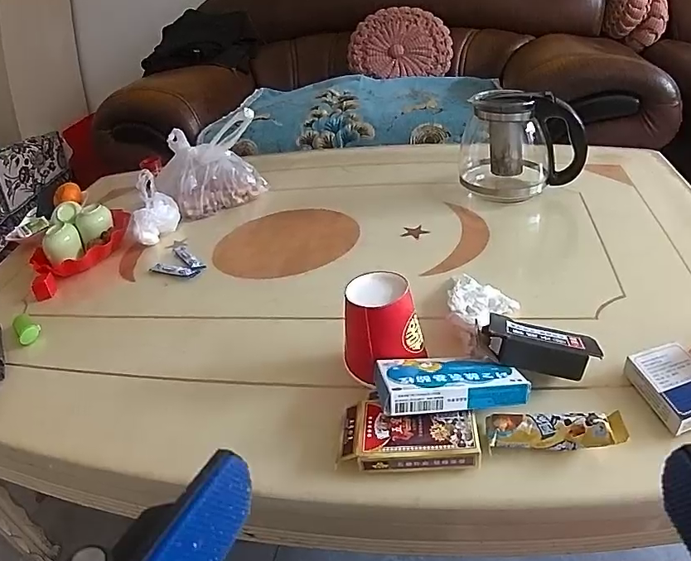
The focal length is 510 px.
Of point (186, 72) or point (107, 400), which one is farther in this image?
point (186, 72)

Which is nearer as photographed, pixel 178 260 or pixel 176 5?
pixel 178 260

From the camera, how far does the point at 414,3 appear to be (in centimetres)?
166.7

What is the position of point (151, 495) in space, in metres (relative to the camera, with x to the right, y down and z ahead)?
(-0.176, 0.177, 0.391)

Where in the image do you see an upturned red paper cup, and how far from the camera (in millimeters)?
(380, 327), 399 millimeters

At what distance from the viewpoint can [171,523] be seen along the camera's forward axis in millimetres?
85

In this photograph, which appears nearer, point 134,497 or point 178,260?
point 134,497

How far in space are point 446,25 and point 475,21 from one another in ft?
0.350

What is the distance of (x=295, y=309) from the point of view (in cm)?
55.6

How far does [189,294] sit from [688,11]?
1980 mm

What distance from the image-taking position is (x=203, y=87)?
1.629 meters

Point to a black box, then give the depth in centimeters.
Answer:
[542,347], 38.2 centimeters

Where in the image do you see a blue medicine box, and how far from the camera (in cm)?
[451,389], 35.8 cm

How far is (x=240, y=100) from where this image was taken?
1.759 meters

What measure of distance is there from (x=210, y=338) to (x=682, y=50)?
69.57 inches

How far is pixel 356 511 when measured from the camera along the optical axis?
0.344m

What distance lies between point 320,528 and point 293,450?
0.066 meters

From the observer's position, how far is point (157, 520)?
0.286 ft

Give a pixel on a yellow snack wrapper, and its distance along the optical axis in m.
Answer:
(554, 430), 0.334 m

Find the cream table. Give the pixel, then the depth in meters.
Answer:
[144, 443], 0.421 meters

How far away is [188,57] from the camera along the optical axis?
5.711ft

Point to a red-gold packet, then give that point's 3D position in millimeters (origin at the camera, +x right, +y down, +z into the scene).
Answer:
(413,438), at (47, 114, 353)

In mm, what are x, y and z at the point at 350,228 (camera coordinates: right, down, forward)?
(6, -71, 699)
